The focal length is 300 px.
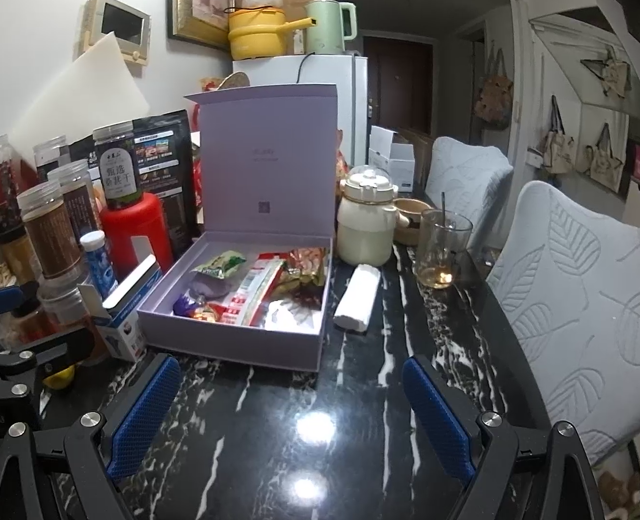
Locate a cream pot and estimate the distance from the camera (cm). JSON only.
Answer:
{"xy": [367, 222], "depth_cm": 45.0}

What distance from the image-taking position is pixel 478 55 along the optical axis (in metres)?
2.174

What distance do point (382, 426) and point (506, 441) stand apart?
234 millimetres

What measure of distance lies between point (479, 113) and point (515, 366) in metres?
2.280

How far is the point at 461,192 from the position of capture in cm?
73.4

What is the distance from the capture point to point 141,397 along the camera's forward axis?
73 millimetres

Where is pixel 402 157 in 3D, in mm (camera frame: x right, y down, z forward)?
(255, -313, 846)

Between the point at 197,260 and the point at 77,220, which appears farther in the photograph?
the point at 197,260

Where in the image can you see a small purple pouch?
[187, 305]

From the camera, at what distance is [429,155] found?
3.443 feet

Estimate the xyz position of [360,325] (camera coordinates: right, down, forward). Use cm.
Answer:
(5.2, 8.3, 36.9)

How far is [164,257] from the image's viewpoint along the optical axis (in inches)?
15.92

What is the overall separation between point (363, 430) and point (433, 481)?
89 mm

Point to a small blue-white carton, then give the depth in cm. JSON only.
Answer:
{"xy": [129, 314], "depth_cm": 29.2}

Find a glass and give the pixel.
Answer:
(442,246)

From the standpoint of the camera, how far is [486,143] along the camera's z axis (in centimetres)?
207.0

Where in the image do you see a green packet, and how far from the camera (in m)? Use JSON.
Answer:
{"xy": [220, 263], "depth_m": 0.432}

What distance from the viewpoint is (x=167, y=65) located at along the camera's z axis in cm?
65.2

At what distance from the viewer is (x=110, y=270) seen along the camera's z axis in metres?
0.304

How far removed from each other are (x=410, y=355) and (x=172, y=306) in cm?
33.0

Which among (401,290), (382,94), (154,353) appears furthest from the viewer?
(382,94)

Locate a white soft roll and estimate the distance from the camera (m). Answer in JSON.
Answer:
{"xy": [358, 297], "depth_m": 0.402}

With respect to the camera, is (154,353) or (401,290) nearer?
(154,353)
